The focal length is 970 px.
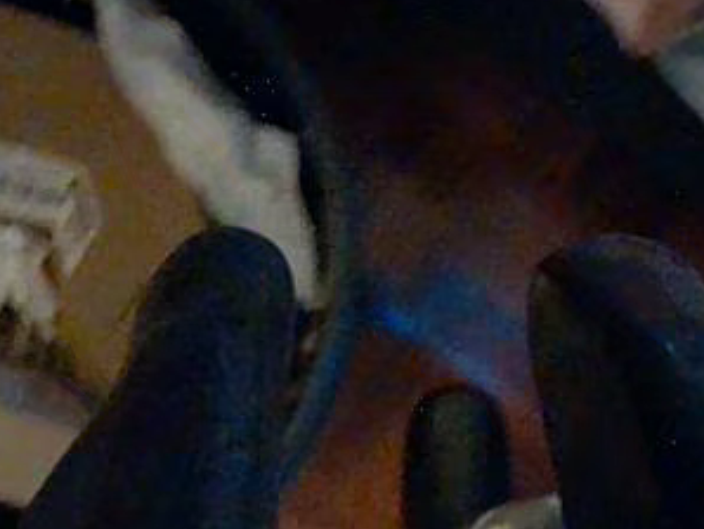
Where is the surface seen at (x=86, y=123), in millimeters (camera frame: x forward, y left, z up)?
(434, 122, 64)

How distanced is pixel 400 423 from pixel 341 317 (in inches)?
10.85

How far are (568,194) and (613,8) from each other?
35.2cm

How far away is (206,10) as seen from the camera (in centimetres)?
38.1

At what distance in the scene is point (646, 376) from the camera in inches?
2.88

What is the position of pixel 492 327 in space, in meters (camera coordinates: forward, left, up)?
(0.625, -0.091, -0.042)

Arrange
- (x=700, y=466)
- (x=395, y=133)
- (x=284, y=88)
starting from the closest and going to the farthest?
(x=700, y=466) < (x=284, y=88) < (x=395, y=133)

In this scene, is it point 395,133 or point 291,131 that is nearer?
point 291,131

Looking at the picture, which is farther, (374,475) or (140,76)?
(374,475)

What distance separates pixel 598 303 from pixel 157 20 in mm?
333

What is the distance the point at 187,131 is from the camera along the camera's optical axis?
1.298 feet

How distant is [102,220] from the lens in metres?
0.439

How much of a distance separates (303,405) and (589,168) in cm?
33.2

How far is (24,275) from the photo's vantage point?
0.440 m

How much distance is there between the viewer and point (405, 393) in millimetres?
628

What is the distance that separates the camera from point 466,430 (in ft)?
1.932

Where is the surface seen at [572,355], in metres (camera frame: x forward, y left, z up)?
(0.089, -0.020, -0.009)

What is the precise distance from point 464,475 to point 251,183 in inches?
10.32

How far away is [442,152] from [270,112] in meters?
0.254

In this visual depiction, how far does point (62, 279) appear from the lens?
0.440 m

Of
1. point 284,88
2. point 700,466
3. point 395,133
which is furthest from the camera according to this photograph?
point 395,133

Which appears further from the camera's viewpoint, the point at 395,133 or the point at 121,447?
the point at 395,133

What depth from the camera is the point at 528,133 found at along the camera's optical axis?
61.9 cm
